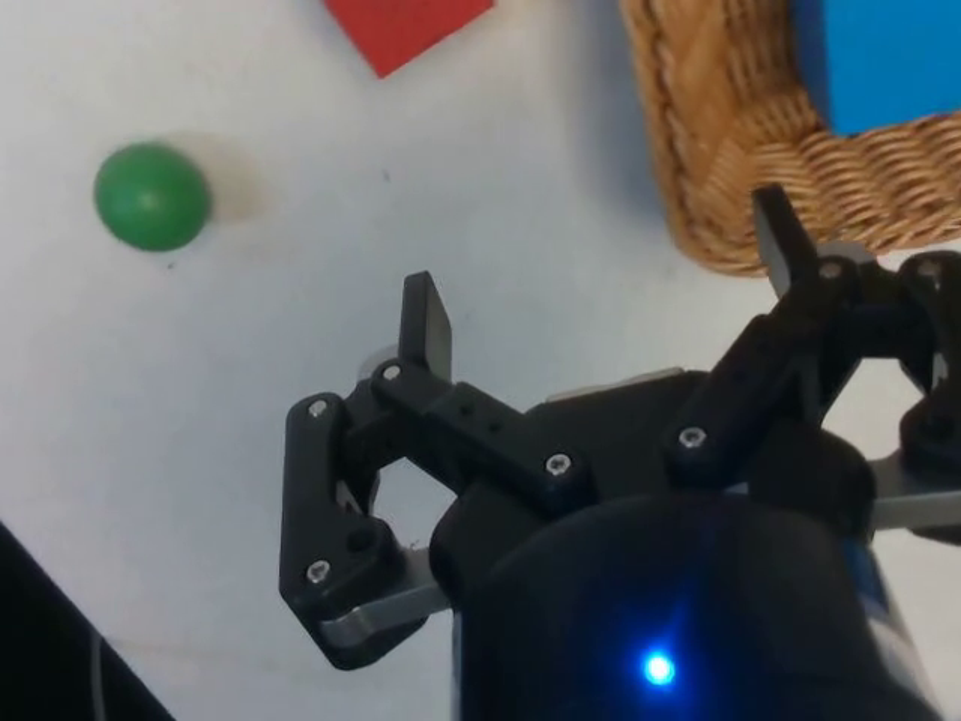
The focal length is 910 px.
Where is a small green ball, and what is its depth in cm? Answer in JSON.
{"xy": [153, 194], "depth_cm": 36.1}
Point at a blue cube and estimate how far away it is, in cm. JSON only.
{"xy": [886, 62], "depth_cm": 28.4}
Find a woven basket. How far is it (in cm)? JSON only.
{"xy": [706, 165], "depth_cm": 33.4}
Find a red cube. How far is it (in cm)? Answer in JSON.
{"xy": [406, 26], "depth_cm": 30.1}
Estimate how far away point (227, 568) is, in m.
0.57
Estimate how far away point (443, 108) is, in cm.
37.2
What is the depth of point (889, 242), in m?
0.34
